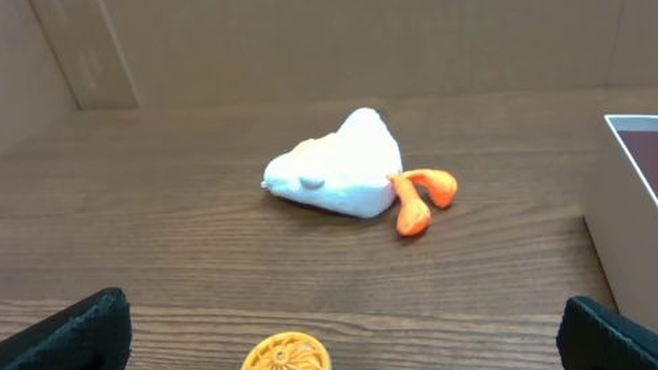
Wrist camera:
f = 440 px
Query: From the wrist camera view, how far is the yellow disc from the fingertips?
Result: 175 mm
